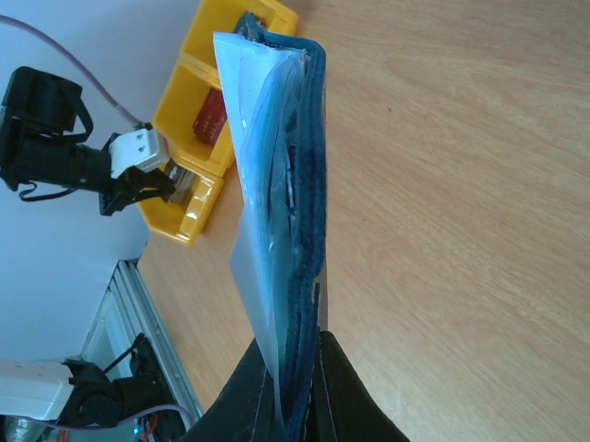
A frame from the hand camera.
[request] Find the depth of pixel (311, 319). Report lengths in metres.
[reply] 0.076 metres
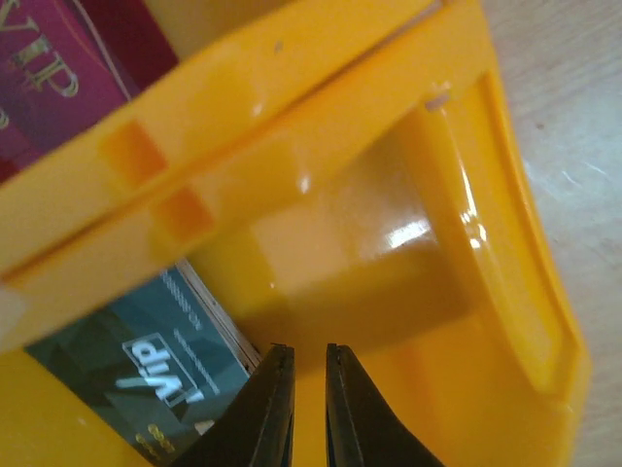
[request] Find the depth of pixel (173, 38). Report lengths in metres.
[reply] 0.110 metres
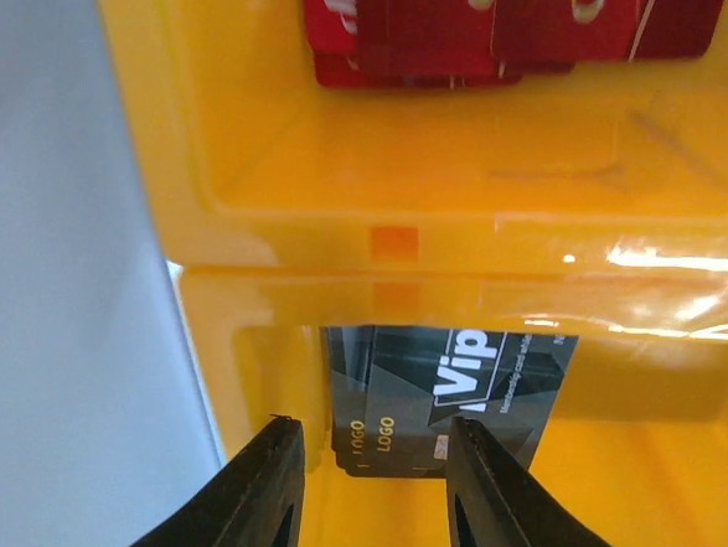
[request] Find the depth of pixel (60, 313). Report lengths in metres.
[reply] 0.141 metres
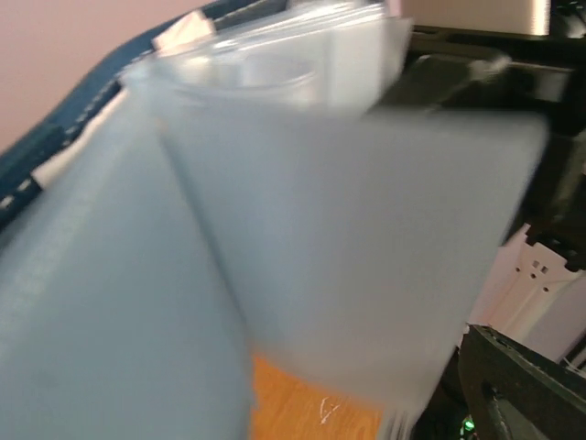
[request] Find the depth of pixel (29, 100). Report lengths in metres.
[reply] 0.572 metres
